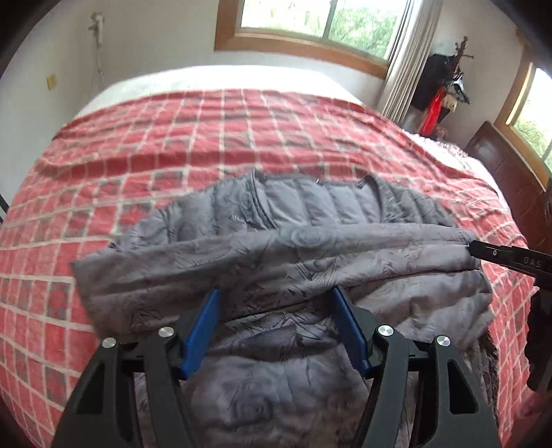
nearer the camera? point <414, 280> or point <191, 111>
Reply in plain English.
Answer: Point <414, 280> and point <191, 111> differ in depth, and the closer of them is point <414, 280>.
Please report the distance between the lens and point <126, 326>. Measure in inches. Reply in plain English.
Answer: From the lens, point <126, 326> is about 4.2 inches away.
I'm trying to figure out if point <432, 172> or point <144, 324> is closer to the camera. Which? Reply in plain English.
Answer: Between point <144, 324> and point <432, 172>, the nearer to the camera turns out to be point <144, 324>.
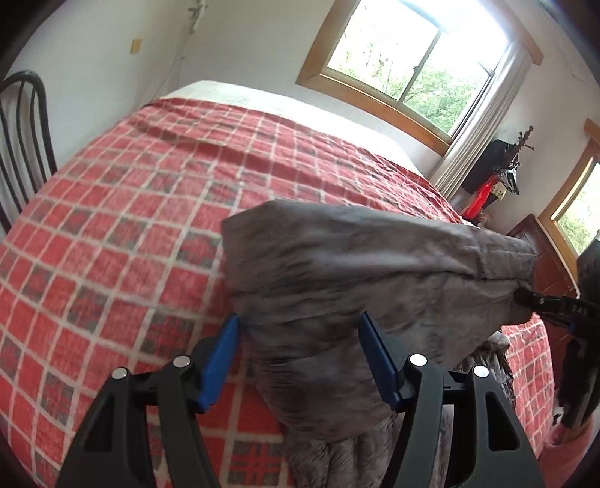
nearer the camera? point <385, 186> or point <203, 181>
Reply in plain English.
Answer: Point <385, 186> and point <203, 181> differ in depth, and the closer of them is point <203, 181>.
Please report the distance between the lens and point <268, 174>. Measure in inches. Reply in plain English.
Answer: From the lens, point <268, 174> is about 14.4 inches away.
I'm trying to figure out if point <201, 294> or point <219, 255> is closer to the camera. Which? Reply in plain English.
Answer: Between point <219, 255> and point <201, 294>, the nearer to the camera turns out to be point <201, 294>.
